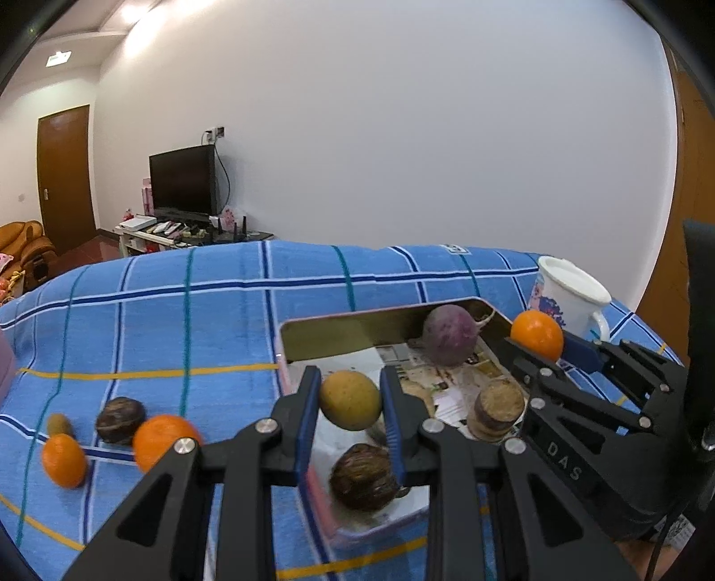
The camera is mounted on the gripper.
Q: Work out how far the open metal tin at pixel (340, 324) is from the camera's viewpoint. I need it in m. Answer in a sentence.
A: The open metal tin at pixel (340, 324) appears at a camera distance of 0.21 m.
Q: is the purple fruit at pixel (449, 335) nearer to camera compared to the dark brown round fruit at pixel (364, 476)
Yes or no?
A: no
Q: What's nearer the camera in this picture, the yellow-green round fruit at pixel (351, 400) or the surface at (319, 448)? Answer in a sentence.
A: Comparing how far the yellow-green round fruit at pixel (351, 400) and the surface at (319, 448) are from the camera, the nearer is the yellow-green round fruit at pixel (351, 400).
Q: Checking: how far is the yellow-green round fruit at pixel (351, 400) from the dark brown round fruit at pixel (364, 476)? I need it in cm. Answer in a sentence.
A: The real-world distance between the yellow-green round fruit at pixel (351, 400) and the dark brown round fruit at pixel (364, 476) is approximately 5 cm.
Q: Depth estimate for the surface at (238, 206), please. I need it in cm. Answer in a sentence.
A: The depth of the surface at (238, 206) is 147 cm.
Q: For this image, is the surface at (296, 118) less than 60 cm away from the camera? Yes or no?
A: no
